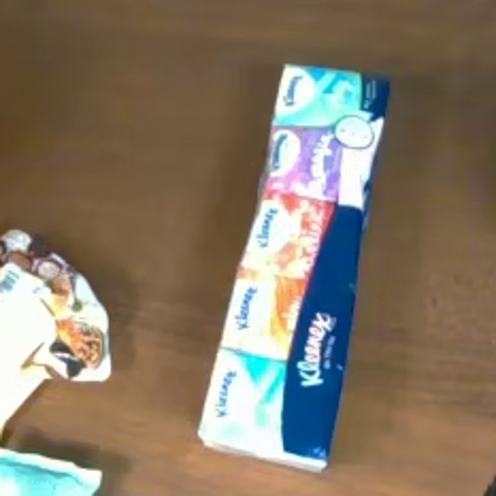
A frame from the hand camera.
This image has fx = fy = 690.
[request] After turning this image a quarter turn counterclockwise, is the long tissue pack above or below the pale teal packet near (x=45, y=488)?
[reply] above
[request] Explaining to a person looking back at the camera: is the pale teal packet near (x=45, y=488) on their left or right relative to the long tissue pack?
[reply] right
